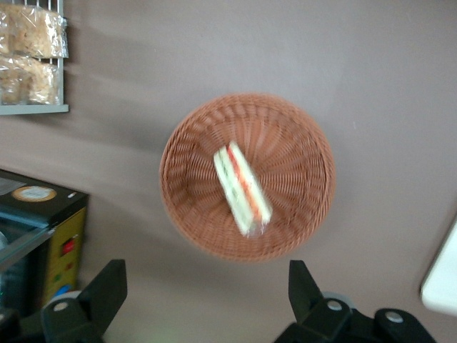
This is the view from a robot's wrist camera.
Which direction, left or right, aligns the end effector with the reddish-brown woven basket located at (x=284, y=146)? Right.
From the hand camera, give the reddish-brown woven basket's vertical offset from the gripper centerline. 4.7cm up.
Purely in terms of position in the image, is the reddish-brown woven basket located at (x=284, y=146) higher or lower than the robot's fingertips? Higher.
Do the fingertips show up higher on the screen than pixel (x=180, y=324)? Yes.
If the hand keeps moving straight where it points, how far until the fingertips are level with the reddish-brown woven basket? 33.2cm.
